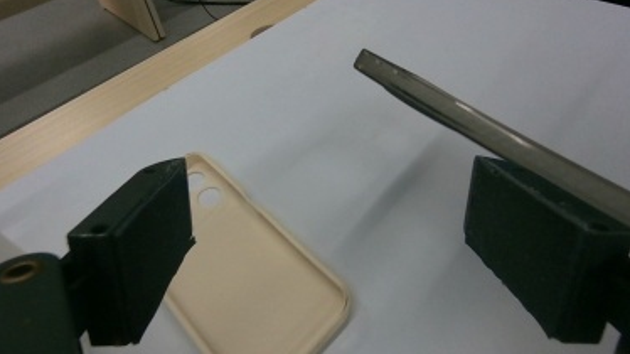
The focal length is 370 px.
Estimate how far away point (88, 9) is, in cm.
199.8
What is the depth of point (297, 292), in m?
0.22
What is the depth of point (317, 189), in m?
0.27
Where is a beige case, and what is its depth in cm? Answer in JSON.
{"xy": [258, 300], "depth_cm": 21.8}
